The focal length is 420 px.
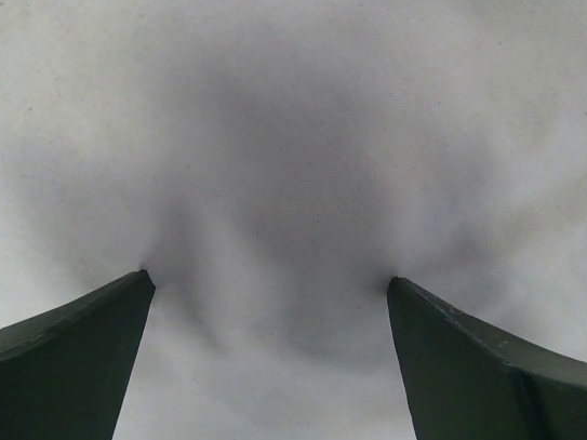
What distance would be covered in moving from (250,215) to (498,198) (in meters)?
0.080

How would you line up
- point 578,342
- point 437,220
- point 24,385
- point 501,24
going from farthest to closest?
point 578,342 > point 437,220 > point 501,24 > point 24,385

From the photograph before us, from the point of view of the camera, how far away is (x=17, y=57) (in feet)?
0.383

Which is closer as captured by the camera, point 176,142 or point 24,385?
point 24,385

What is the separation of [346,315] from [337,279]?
0.017 meters

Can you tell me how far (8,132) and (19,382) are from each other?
84 mm

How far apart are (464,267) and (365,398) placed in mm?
73

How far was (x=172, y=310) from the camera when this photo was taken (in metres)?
0.158

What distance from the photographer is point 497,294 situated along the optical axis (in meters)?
0.153

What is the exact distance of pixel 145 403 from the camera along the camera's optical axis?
0.183 metres

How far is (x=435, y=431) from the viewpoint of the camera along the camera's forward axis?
0.336ft

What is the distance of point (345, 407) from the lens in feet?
0.595

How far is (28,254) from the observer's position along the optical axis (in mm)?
147

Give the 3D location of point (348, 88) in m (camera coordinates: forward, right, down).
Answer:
(0.120, 0.015, -0.037)

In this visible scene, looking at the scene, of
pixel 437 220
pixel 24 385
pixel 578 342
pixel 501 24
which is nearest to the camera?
pixel 24 385

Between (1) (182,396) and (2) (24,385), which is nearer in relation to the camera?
(2) (24,385)

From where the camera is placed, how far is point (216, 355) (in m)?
0.168

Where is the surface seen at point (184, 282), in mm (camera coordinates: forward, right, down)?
(151, -39, 23)

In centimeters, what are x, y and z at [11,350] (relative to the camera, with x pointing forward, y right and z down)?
(7.7, -5.3, 2.5)

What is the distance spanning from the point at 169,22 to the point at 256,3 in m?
0.024

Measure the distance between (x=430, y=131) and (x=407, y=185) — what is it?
0.018 meters

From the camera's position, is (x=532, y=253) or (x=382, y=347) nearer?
(x=532, y=253)

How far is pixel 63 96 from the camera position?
12.1 centimetres
